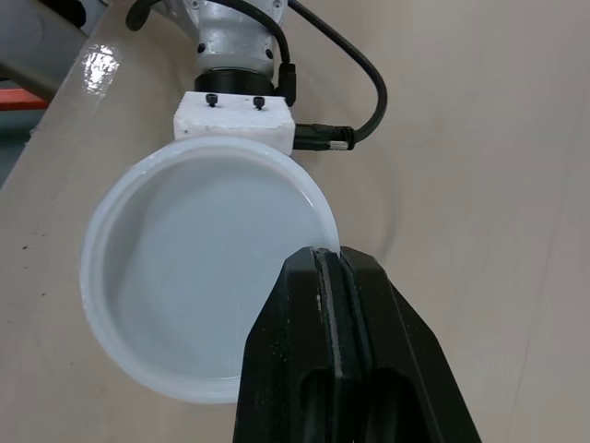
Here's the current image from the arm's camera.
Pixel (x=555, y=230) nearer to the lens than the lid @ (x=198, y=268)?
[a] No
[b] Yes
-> a
